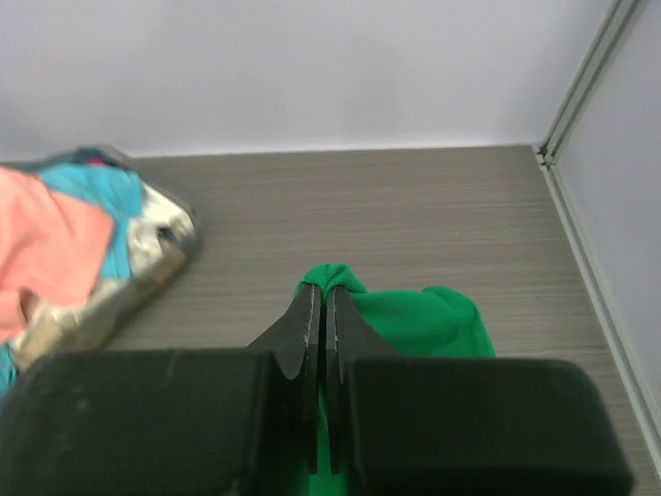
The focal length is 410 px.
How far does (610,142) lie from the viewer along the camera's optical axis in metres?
0.627

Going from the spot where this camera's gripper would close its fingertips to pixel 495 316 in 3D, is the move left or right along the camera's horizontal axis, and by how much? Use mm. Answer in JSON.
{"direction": "right", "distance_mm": 238}

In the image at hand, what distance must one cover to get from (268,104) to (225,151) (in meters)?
0.146

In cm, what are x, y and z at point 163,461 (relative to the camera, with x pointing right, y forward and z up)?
(-1.2, 2.9, -1.6)

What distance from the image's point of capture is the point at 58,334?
1.625 ft

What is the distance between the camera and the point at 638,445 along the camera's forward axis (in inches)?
18.97

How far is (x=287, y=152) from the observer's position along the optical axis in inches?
31.09

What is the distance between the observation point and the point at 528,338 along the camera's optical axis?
56.1cm

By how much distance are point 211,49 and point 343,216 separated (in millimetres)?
343

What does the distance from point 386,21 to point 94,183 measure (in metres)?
0.507

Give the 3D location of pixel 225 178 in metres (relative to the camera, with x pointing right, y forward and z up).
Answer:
(-0.200, 0.759, 0.130)

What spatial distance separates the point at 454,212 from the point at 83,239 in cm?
57.0

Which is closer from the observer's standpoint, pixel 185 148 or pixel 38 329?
pixel 38 329

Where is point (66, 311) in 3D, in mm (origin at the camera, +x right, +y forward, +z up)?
(-337, 508, -81)

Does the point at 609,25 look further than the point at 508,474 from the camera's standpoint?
Yes

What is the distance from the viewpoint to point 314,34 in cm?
62.1

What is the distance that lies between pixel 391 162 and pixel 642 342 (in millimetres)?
480

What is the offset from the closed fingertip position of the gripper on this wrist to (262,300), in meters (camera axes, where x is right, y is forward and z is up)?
(-0.103, 0.468, -0.062)

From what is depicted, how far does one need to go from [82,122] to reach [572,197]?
3.022ft

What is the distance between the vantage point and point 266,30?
0.615 m

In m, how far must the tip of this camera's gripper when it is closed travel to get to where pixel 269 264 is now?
0.512

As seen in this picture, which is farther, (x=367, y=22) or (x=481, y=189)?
(x=481, y=189)

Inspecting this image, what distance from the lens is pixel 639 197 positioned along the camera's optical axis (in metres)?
0.568

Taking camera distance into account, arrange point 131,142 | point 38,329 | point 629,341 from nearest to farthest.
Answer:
1. point 38,329
2. point 629,341
3. point 131,142

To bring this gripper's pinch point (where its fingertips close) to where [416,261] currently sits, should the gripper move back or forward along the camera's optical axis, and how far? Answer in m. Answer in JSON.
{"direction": "forward", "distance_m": 0.489}

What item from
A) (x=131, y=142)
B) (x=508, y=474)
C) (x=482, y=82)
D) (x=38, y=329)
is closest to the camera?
(x=508, y=474)

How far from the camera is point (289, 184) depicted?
742mm
